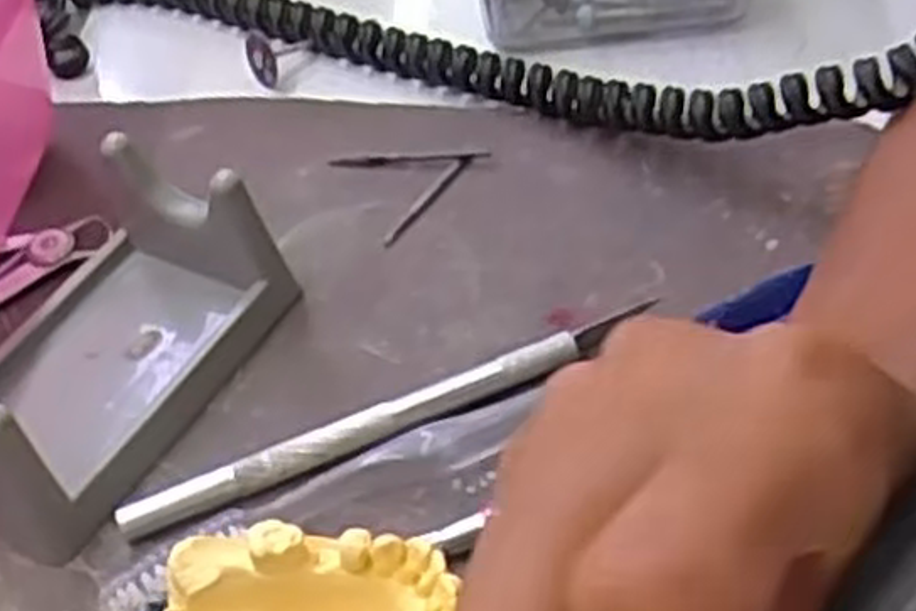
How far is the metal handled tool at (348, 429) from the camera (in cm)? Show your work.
Edge pixels: (115, 524), (635, 316)
True size parallel to the image plane ≈ 13.3 cm
Size in the image = √((635 − 115)² + (524 − 316)²) = 560 px
Focal length ≈ 1220 px
Depth = focal length × true size / size in the image = 1220 × 13.3 / 560 = 29.0 cm
